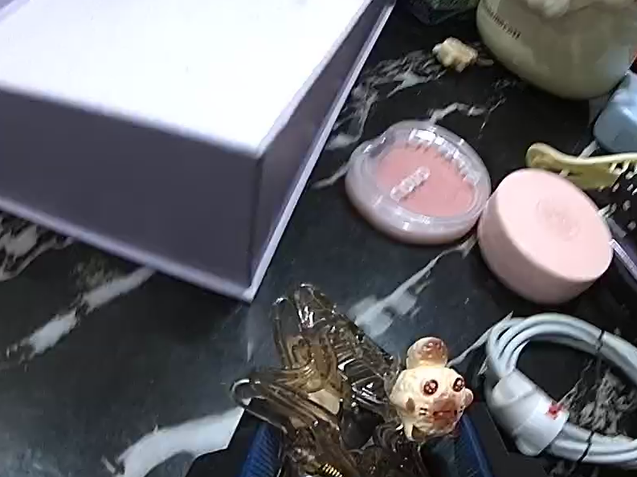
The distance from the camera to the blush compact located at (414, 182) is 7.0 inches.
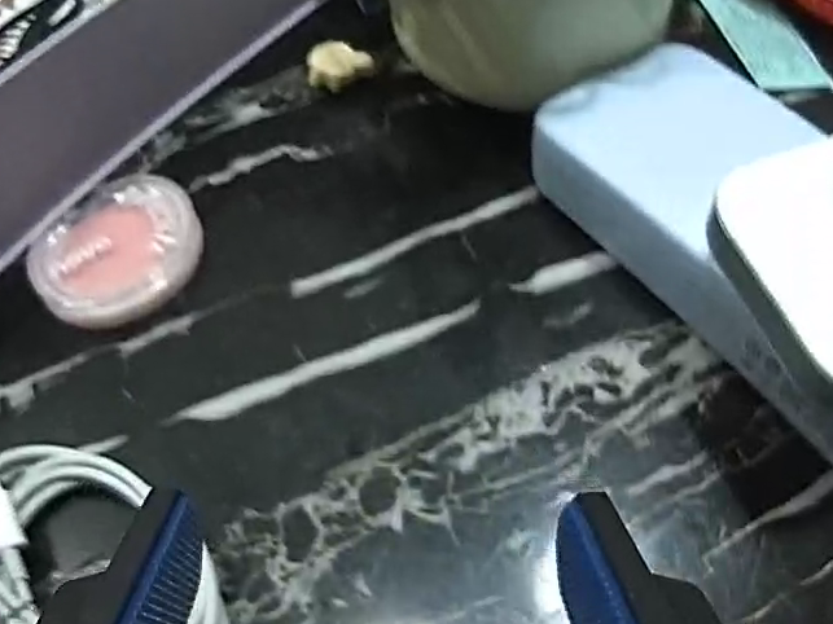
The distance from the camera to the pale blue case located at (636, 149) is 8.1 inches.
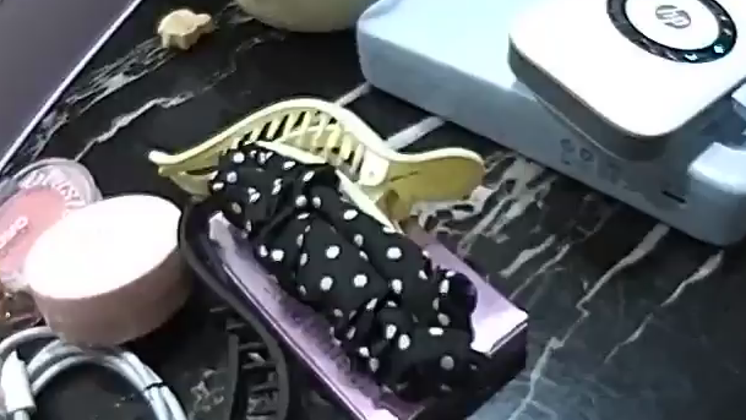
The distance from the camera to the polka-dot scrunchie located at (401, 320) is 6.6 inches.
